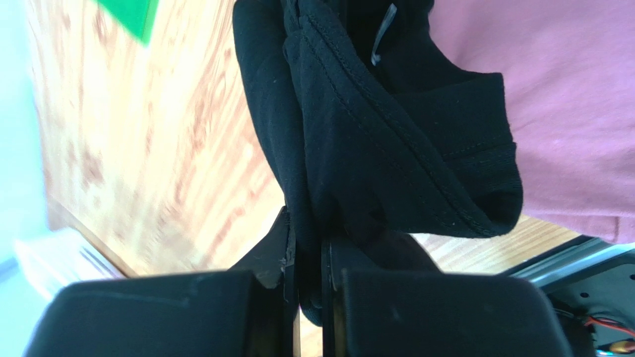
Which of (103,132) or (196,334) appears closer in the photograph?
(196,334)

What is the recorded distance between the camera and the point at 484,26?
7.83 inches

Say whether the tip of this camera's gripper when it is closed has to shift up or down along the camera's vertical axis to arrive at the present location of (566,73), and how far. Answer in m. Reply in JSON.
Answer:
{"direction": "up", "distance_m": 0.077}

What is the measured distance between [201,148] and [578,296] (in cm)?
45.1

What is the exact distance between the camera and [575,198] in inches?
7.88

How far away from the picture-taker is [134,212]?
0.617m

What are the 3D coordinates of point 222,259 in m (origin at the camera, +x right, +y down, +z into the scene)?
(-0.159, 0.142, 0.554)

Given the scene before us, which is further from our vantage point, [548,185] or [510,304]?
[548,185]

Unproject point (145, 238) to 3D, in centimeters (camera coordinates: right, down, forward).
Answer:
(-34.4, 12.5, 65.1)

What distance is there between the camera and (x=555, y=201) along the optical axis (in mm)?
208

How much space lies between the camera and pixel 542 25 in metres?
0.181

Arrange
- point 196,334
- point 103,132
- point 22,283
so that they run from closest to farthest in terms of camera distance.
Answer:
point 196,334
point 103,132
point 22,283

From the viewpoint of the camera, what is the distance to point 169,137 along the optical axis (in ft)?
1.511

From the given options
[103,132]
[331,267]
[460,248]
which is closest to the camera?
[331,267]

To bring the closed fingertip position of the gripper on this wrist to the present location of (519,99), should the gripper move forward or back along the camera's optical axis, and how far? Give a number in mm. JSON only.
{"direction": "forward", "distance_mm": 52}

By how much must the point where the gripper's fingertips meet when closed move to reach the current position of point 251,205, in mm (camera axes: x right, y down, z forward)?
(-86, 22, 301)

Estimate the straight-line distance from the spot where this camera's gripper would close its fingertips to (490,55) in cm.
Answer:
15.8

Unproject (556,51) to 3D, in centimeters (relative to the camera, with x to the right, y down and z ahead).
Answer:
(13.9, -7.2, 18.1)

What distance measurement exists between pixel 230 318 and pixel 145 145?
1.748ft

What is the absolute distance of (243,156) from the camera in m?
0.413

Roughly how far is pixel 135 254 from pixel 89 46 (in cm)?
44.9

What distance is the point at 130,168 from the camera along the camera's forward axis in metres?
0.549

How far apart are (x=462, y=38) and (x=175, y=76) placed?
1.100 ft

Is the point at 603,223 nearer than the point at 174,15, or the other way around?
the point at 603,223

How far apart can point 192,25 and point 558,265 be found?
17.41 inches

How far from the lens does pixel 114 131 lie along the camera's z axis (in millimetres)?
518

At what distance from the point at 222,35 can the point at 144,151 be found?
0.868ft
